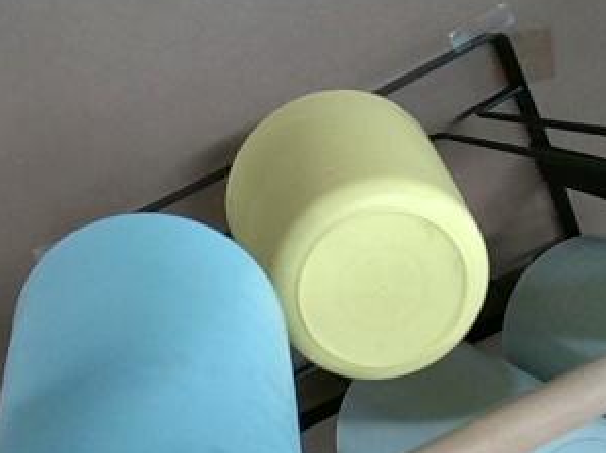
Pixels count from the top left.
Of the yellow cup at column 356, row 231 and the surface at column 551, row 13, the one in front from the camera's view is the yellow cup at column 356, row 231.
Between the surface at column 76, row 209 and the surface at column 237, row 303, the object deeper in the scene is the surface at column 76, row 209.
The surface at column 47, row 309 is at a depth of seventeen centimetres.
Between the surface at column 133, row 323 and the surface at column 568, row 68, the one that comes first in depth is the surface at column 133, row 323.
